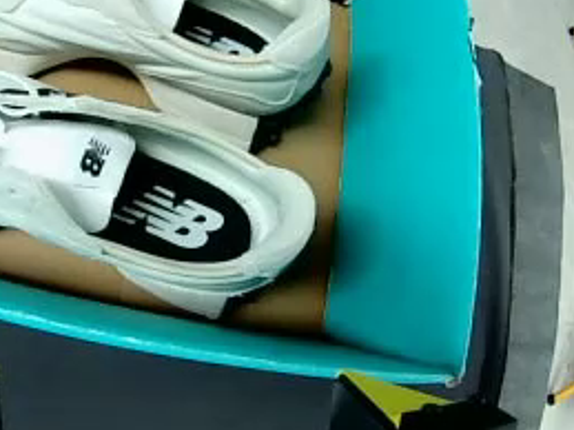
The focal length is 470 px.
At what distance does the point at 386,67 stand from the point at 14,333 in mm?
304

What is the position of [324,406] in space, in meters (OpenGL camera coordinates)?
(0.033, -0.139, -0.323)

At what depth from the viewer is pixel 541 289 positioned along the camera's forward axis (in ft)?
1.38

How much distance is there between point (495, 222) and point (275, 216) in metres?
0.27

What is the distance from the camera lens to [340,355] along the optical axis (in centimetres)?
20.8

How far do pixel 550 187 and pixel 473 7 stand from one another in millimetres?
1406

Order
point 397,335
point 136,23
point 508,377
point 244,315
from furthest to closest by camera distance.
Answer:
point 508,377
point 244,315
point 397,335
point 136,23

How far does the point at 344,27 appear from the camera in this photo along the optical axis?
0.37 metres

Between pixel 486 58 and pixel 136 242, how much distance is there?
399mm

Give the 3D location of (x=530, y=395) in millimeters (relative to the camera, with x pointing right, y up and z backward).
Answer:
(259, -176, -403)

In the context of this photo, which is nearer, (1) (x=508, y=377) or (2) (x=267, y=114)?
(2) (x=267, y=114)

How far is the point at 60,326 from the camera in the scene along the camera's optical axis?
0.13 meters

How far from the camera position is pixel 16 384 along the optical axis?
0.25 meters

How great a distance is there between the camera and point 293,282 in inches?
12.75

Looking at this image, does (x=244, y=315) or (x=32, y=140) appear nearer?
(x=32, y=140)

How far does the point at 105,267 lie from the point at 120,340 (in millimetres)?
152

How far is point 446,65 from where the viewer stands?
234mm

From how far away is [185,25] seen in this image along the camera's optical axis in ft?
0.92

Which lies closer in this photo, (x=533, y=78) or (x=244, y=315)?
(x=244, y=315)

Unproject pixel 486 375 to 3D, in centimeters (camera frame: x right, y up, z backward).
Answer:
(18.8, -14.1, -38.0)

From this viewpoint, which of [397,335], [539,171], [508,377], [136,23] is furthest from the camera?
[539,171]

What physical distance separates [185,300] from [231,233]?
0.161ft

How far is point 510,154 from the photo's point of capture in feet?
1.41
